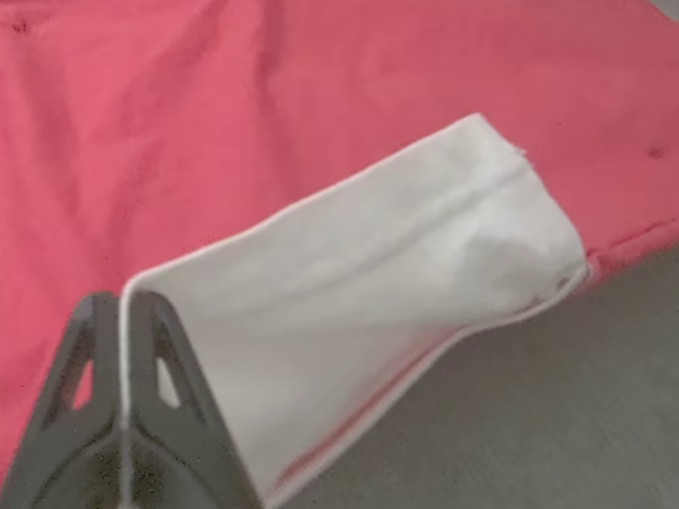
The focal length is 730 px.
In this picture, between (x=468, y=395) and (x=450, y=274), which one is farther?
(x=468, y=395)

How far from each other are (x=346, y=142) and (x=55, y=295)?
13.3cm

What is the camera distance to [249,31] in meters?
0.31

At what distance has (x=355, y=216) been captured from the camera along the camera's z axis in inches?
5.82

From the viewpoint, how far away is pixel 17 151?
0.799 ft

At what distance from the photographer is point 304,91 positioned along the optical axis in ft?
1.01

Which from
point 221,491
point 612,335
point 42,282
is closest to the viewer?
point 221,491

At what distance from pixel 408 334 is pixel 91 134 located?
6.18 inches

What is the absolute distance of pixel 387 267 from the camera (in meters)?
0.15

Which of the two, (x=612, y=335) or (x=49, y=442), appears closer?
(x=49, y=442)

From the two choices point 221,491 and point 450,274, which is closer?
point 221,491

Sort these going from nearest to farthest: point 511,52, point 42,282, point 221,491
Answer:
point 221,491
point 42,282
point 511,52

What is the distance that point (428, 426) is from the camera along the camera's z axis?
0.788 feet

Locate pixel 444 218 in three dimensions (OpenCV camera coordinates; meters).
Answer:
(0.020, -0.008, 0.163)

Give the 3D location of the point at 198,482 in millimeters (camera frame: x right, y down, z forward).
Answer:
(-14, 23, 73)

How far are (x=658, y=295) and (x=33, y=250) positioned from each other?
22.7 centimetres

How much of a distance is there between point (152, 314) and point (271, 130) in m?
0.19

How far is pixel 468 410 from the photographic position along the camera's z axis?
9.80 inches

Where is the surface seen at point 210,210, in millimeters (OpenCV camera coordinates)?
(-43, -15, 250)

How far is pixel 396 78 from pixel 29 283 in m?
0.19

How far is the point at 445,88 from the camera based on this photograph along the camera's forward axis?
34.0 cm

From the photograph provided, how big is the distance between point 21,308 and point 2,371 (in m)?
0.02

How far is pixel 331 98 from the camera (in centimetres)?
31.0
